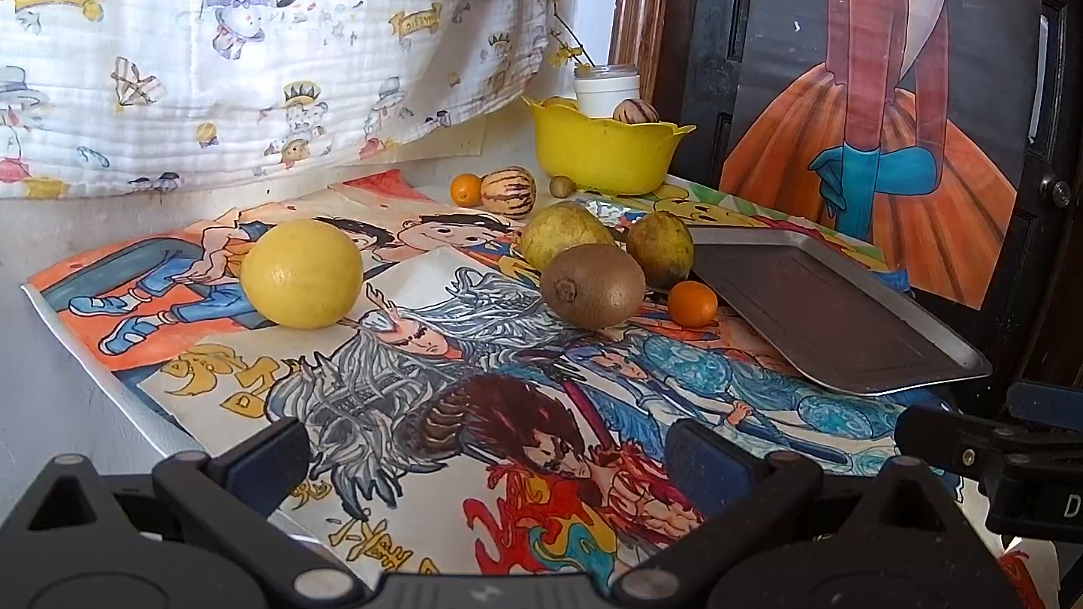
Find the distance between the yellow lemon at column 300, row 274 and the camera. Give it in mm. About 257 mm.
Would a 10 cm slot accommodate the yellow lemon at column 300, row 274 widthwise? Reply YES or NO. YES.
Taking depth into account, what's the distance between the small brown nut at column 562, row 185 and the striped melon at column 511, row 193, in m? About 0.149 m.
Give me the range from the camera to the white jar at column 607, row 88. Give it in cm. Somewhere near 61.8 cm.
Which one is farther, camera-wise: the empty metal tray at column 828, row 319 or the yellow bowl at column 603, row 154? The yellow bowl, I'd say.
